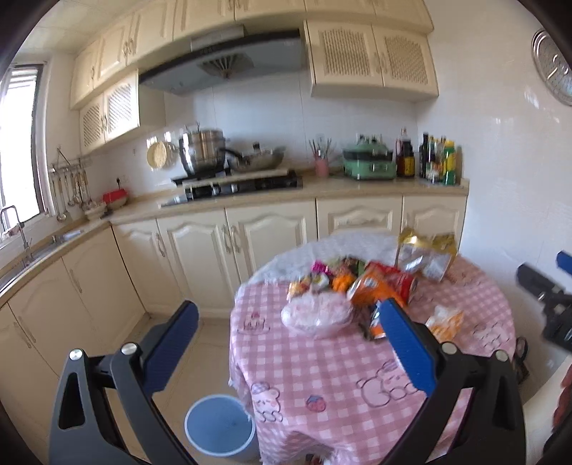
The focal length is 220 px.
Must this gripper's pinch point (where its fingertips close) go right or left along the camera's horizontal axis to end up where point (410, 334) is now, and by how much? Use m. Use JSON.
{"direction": "right", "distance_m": 0.054}

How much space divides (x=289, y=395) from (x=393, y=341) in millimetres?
196

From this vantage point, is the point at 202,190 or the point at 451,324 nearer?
the point at 451,324

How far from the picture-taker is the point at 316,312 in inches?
12.29

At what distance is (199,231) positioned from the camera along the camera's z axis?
1.013 metres

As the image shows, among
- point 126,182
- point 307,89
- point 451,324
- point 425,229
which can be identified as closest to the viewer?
point 451,324

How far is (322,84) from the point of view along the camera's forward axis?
93.7cm

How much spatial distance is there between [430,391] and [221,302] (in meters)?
1.252

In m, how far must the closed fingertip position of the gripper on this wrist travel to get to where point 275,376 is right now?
0.189

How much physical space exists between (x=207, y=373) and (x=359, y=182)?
124.9cm

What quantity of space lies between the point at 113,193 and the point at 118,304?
939mm

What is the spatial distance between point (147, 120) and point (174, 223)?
0.821 meters

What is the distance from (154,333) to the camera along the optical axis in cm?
7.6

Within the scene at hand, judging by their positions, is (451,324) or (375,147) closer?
(451,324)

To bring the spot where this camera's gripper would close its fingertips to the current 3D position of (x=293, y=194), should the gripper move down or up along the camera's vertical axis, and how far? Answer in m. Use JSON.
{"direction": "up", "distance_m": 0.224}

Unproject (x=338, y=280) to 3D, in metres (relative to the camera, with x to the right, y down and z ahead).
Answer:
(0.089, 0.074, 0.380)

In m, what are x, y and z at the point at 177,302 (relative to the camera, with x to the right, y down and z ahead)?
(-0.691, 0.395, 1.222)

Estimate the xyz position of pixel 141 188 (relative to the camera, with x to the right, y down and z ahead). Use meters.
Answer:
(-1.233, -0.424, 1.521)

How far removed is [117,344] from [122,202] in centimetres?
113.1

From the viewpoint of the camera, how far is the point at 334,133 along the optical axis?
4.258ft

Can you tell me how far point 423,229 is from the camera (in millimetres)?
937

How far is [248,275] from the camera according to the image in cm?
109.4

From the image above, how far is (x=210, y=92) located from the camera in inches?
48.21

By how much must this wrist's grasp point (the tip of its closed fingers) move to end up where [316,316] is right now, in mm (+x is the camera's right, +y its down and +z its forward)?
(43, 78, 178)

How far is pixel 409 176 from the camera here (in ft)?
3.576

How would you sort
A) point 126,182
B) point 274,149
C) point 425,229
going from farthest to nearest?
point 126,182
point 274,149
point 425,229

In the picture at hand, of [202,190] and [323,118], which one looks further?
[323,118]
